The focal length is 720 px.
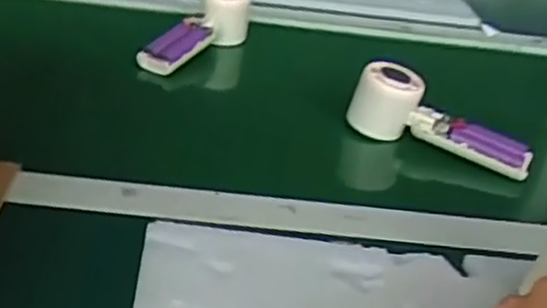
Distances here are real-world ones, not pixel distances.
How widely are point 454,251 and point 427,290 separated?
6.9cm

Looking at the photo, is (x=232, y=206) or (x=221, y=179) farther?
(x=221, y=179)

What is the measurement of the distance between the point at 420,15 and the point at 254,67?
0.836ft

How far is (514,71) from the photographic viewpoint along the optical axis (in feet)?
3.357

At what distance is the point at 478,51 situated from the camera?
981 mm

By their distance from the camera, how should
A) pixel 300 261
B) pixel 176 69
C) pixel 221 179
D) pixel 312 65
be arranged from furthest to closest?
1. pixel 221 179
2. pixel 312 65
3. pixel 176 69
4. pixel 300 261

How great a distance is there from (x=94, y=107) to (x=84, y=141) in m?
0.079

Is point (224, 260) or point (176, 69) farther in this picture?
point (176, 69)

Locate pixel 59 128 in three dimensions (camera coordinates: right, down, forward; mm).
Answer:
(-321, -39, 1060)

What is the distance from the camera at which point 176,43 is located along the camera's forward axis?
29.55 inches

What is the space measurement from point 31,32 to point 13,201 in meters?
0.494

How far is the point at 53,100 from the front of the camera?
102.5 centimetres

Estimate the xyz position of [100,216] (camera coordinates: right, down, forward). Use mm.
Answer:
(-125, 45, 510)

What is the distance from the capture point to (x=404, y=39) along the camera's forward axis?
94.0 centimetres

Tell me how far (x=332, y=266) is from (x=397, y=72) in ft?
0.835

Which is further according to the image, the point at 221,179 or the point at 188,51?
the point at 221,179

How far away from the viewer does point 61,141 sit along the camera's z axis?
3.537 ft

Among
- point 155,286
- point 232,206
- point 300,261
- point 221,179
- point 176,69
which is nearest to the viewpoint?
point 155,286

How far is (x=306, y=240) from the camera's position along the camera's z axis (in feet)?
1.661

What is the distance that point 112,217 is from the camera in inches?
20.19

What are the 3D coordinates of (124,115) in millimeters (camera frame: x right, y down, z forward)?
(-210, -54, 1002)

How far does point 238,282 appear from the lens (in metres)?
0.451

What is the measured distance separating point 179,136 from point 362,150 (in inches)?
14.67
